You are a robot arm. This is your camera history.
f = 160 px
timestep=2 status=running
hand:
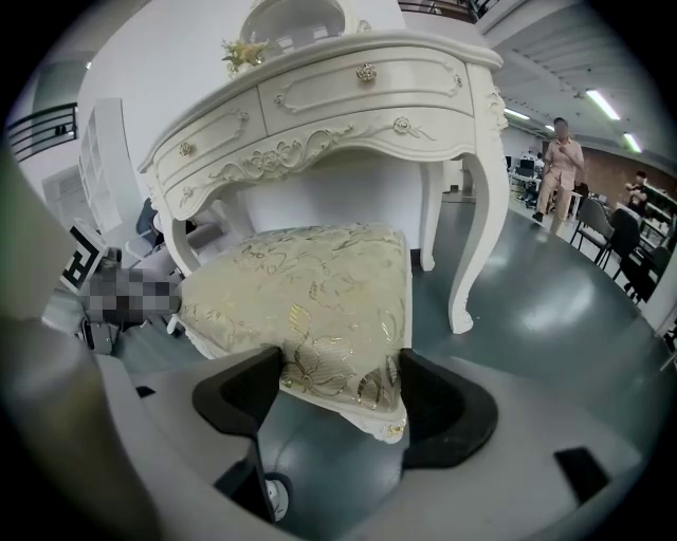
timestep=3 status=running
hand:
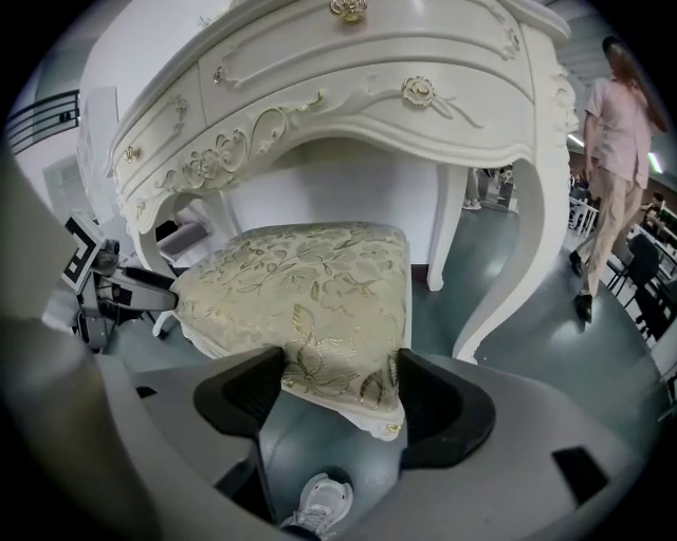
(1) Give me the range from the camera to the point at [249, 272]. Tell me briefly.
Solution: About 0.127 meters.
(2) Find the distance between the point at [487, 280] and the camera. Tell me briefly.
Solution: Close to 0.611 meters.
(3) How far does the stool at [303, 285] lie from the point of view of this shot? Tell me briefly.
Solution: I'd say 0.109 meters.
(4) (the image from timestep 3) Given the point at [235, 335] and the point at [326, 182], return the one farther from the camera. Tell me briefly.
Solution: The point at [326, 182] sits farther back.
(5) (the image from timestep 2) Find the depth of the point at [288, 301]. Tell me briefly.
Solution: The point at [288, 301] sits about 0.101 meters away.
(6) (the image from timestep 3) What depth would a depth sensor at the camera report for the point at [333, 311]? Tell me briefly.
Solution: Depth: 0.095 meters.
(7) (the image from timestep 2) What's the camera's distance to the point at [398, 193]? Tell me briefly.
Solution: 0.633 meters, roughly.
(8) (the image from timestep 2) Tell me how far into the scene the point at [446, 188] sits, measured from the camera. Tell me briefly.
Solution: Close to 2.603 meters.
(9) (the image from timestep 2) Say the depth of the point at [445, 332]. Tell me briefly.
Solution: 0.481 meters.
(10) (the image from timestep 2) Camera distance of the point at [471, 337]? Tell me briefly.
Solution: Approximately 0.435 meters.
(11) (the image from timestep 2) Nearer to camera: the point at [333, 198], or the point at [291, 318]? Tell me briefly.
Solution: The nearer one is the point at [291, 318].
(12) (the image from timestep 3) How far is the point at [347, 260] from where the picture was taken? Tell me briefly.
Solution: Roughly 0.122 meters.
